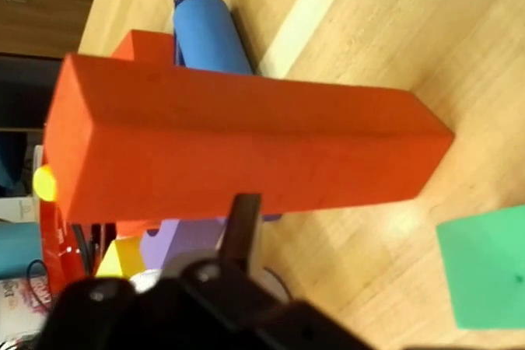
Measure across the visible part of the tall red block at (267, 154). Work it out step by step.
Actual span ≈ 14.9 cm
Opposite edges: (44, 136), (435, 168)
Span in the image = √((435 − 44)² + (168 − 136)²) = 392 px
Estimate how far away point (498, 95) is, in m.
0.223
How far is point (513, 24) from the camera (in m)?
0.217
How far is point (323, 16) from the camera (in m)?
0.310
